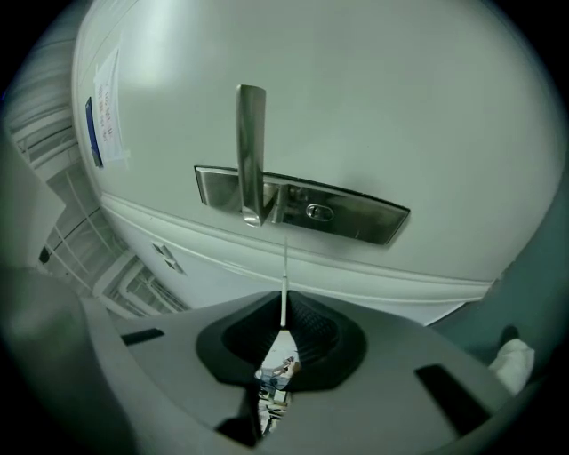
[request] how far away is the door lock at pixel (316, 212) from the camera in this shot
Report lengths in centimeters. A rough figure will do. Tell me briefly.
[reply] From the lens, the door lock at pixel (316, 212) is about 17 centimeters away.
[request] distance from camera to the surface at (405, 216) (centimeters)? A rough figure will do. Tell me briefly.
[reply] The surface at (405, 216) appears at a camera distance of 15 centimeters.
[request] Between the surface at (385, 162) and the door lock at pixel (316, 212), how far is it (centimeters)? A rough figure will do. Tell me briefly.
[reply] Going straight from the door lock at pixel (316, 212) to the surface at (385, 162) covers 10 centimeters.
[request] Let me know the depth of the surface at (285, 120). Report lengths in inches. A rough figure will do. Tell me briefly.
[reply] Measured from the camera, the surface at (285, 120) is 5 inches away.
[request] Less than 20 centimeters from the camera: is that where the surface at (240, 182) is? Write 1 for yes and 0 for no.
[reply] 1
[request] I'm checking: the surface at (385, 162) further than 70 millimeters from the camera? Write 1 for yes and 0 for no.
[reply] 1
